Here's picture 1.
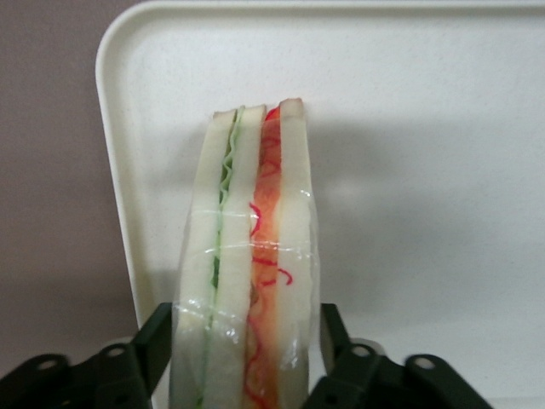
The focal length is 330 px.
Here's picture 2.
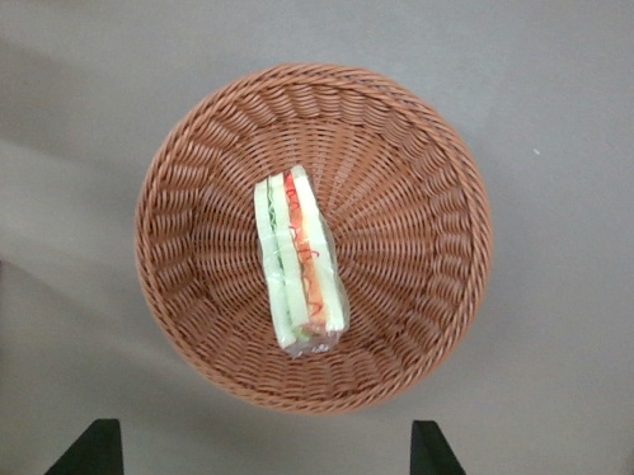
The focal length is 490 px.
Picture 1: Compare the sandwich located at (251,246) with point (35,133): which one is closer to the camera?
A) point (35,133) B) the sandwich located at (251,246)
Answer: B
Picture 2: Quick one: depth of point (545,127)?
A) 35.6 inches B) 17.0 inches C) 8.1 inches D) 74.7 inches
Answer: B
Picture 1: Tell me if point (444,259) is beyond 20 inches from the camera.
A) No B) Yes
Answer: A
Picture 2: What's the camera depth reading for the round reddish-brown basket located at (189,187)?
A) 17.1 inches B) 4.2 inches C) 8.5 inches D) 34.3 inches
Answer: A
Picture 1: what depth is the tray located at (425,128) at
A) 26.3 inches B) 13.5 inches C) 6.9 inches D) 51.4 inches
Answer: C
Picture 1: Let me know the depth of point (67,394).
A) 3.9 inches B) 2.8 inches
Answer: A
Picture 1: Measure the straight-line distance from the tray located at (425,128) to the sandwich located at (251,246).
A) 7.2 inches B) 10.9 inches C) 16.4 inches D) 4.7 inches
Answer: D
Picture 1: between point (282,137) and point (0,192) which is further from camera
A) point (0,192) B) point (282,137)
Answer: A
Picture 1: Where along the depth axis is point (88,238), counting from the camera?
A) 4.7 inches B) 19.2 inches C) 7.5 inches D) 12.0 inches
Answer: C
